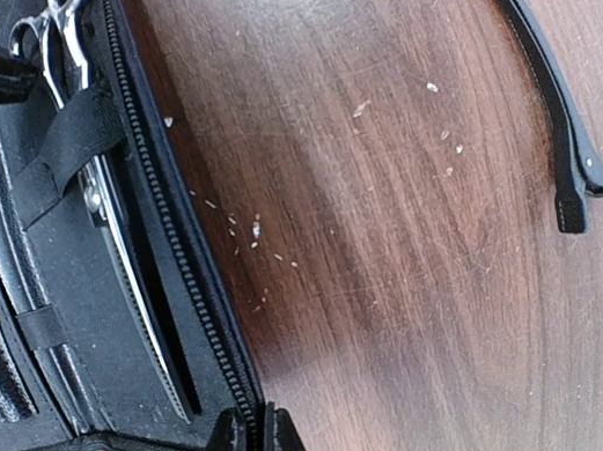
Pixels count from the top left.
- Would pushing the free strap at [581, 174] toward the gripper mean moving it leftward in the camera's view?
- yes
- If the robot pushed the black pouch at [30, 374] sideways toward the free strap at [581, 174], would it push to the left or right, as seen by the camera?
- right
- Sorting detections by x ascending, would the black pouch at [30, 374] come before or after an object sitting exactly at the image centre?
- before
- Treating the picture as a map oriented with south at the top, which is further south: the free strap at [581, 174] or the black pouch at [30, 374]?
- the free strap
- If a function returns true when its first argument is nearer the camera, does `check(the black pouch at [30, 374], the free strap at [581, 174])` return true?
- no
